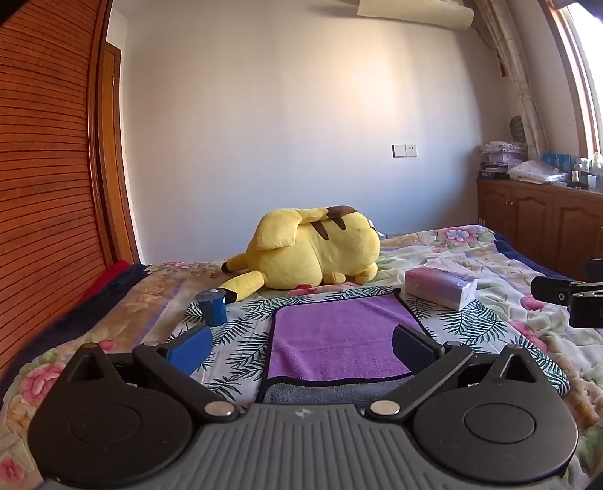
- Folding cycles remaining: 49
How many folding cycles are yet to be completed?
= 49 folding cycles
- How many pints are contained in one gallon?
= Eight pints
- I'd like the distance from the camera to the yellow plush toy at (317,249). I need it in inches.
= 31.0
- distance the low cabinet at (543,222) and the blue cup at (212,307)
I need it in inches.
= 64.7
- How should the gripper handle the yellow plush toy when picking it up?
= Grasp it gently yet securely.
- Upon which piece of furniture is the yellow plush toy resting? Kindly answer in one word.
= Bed
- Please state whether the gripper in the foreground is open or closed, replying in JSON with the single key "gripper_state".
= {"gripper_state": "open"}
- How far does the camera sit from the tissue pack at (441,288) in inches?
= 21.7
